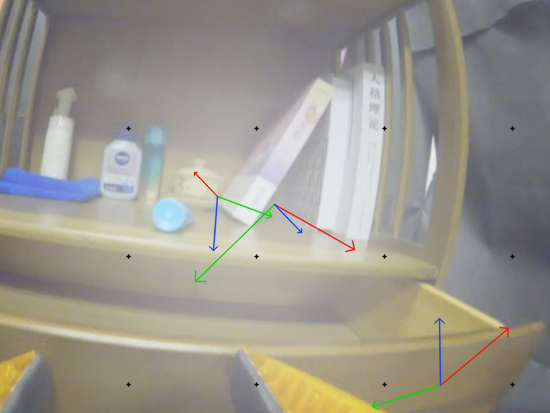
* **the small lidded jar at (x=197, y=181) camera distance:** 55 cm
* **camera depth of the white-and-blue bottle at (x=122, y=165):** 55 cm
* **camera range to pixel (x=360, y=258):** 36 cm
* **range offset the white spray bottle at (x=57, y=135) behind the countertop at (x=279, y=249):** 16 cm
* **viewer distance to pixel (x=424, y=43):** 100 cm
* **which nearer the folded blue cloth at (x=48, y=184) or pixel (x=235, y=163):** the folded blue cloth at (x=48, y=184)
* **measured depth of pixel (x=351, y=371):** 16 cm
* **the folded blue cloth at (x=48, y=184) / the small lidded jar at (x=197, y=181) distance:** 22 cm
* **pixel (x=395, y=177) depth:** 50 cm
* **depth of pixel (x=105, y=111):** 57 cm
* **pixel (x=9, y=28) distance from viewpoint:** 37 cm
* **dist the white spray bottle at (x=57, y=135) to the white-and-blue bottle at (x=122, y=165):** 12 cm
